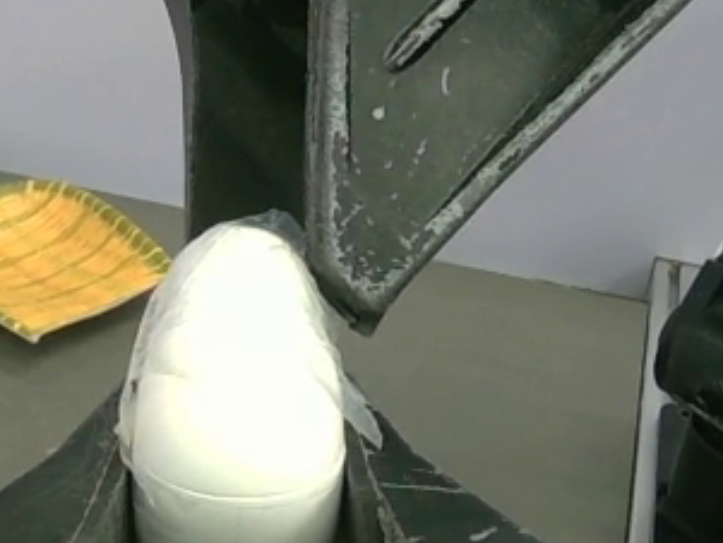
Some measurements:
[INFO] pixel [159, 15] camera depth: 820mm
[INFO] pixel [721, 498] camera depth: 484mm
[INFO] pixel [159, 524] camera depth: 98mm
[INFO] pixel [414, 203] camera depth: 137mm
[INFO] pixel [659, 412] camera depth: 622mm
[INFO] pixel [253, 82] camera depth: 212mm
